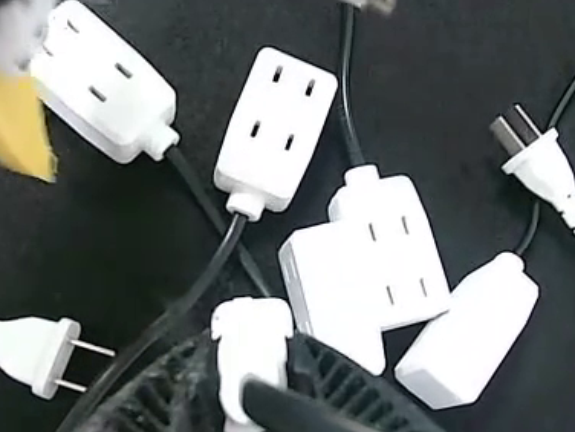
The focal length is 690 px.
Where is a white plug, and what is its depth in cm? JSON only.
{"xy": [92, 77], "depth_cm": 22.3}
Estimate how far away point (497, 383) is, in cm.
24.1
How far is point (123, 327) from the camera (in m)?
0.223
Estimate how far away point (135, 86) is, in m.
0.226
